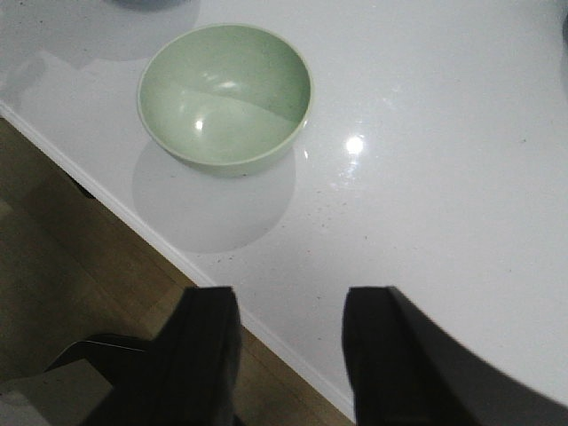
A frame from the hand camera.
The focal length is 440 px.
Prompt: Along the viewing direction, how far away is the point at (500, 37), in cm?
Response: 43.2 cm

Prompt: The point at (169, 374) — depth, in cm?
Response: 7.9 cm

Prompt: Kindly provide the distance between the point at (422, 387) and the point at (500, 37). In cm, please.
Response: 44.7 cm

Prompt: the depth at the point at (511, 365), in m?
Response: 0.306 m

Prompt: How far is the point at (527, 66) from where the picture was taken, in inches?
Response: 16.4 in

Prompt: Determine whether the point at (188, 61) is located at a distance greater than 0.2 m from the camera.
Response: Yes

